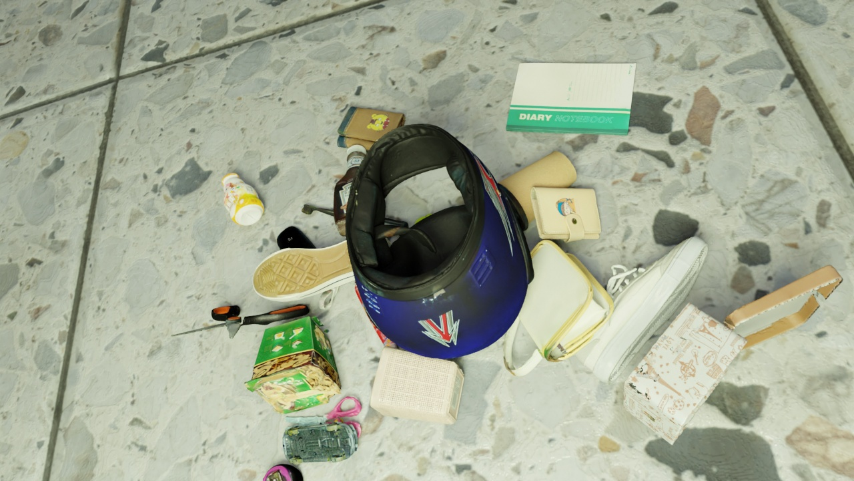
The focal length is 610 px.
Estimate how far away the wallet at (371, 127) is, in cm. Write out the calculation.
Opposite edges: (343, 117), (404, 124)
Actual size across the line of sight ≈ 11.5 cm
Size in the image = √((404 − 343)² + (124 − 117)²) = 61 px
Distance = focal length × actual size / size in the image = 610 × 11.5 / 61 = 115.0 cm
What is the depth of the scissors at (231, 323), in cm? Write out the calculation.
Opposite edges: (172, 335), (309, 307)
Actual size across the line of sight ≈ 22.4 cm
Size in the image = √((309 − 172)² + (335 − 307)²) = 140 px
Distance = focal length × actual size / size in the image = 610 × 22.4 / 140 = 97.6 cm
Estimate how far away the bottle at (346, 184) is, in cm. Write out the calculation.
Opposite edges: (361, 145), (338, 232)
Actual size across the line of sight ≈ 16.0 cm
Size in the image = √((361 − 338)² + (232 − 145)²) = 90 px
Distance = focal length × actual size / size in the image = 610 × 16.0 / 90 = 108.4 cm
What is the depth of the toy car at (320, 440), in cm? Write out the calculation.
Opposite edges: (282, 445), (358, 439)
Actual size across the line of sight ≈ 11.3 cm
Size in the image = √((358 − 282)² + (445 − 439)²) = 76 px
Distance = focal length × actual size / size in the image = 610 × 11.3 / 76 = 90.7 cm
